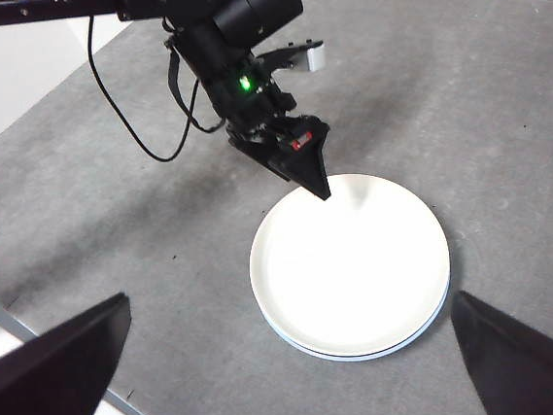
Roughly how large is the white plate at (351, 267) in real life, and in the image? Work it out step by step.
Real size ≈ 20.2 cm
Edges: (251, 267), (448, 267)
Size in pixels = 448 - 251 = 197 px
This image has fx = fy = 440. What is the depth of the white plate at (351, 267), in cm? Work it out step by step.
Depth = focal length × real size / size in pixels = 440 × 20.2 / 197 = 45.1 cm
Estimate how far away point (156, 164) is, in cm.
64.1
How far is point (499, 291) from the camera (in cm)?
43.0
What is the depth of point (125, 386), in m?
0.45
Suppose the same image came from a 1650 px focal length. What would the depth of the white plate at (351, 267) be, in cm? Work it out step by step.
Depth = focal length × real size / size in pixels = 1650 × 20.2 / 197 = 169.2 cm
